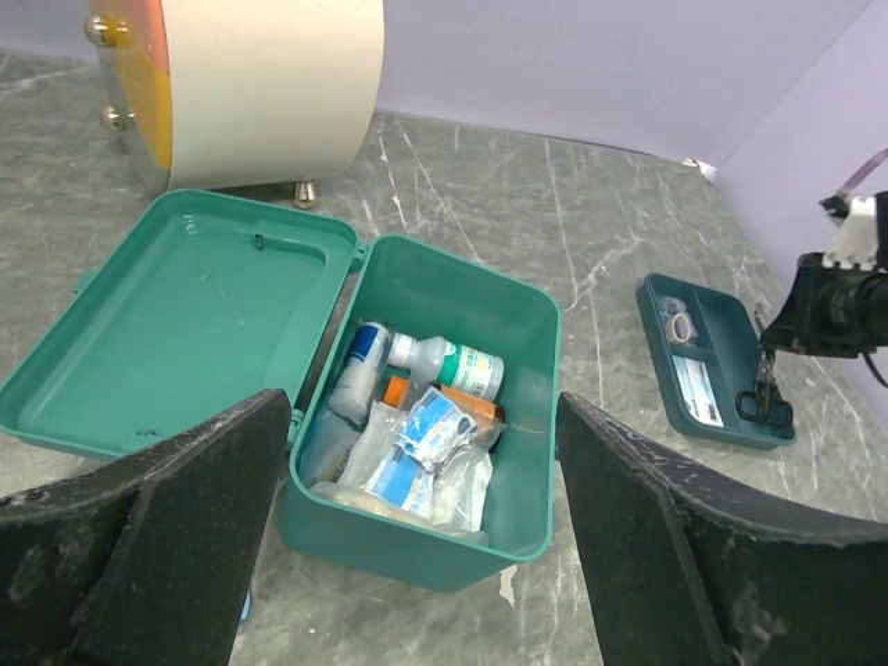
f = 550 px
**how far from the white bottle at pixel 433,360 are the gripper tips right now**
31.2 cm

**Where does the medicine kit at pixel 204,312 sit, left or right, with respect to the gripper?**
left

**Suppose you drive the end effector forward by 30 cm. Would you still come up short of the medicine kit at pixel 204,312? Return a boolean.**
false

